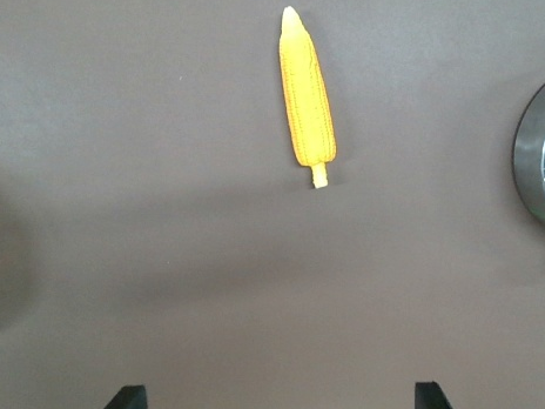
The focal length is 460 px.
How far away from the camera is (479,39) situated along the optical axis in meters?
0.528

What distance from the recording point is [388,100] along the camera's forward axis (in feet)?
1.821

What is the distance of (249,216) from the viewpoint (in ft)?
1.981

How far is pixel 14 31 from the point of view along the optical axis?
0.589 m

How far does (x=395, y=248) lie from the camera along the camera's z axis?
1.936 ft

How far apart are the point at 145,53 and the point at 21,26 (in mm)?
152

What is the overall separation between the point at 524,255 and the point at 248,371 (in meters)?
0.415

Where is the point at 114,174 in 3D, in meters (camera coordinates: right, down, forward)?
(-0.204, -0.038, 0.612)

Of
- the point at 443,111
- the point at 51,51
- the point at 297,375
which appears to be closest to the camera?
the point at 443,111

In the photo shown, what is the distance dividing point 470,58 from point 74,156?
0.512 meters

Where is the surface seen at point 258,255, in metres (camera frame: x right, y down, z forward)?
(-0.017, 0.069, 0.613)

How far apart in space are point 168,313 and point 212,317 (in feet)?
0.201

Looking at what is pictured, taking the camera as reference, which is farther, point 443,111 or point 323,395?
point 323,395

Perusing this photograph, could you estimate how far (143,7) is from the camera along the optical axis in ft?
1.858

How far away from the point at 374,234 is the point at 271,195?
14.3 centimetres

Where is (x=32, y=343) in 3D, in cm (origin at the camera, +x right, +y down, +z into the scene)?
(-34.4, 20.1, 67.4)

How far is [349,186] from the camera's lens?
1.906 feet

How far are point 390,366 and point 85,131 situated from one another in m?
0.519

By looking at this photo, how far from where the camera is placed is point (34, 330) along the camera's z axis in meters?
0.670

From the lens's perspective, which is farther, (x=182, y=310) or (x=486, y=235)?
(x=182, y=310)

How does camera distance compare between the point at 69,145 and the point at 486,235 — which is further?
the point at 69,145

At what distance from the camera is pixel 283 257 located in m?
0.610

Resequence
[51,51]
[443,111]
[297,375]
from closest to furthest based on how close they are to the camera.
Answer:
[443,111] < [51,51] < [297,375]
